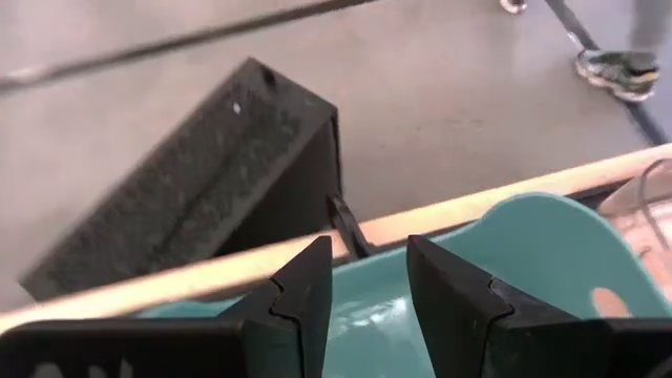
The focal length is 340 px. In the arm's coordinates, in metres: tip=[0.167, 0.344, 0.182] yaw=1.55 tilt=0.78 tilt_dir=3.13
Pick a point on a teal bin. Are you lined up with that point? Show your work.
Teal bin: pixel (542, 243)
Spot straight below the gripper: (356, 310)
Error right in the picture ~ 0.113 m
Error up in the picture ~ 0.029 m
Picture right, in the arm's axes = (cos(yaw), sin(yaw)) = (cos(1.55), sin(1.55)) = (0.021, 1.000)
Picture up, in the arm's axes = (-sin(yaw), cos(yaw)) = (-1.000, 0.021)
Move = error right * picture right + error up * picture up = 0.113 * (0.021, 1.000) + 0.029 * (-1.000, 0.021) = (-0.027, 0.114) m
Goal = tip + move = (0.167, 0.344) + (-0.027, 0.114) = (0.140, 0.458) m
Distance to move = sqrt((-0.027)**2 + 0.114**2) = 0.117 m
Lined up (within 0.02 m)? 0.117 >= 0.02, so no
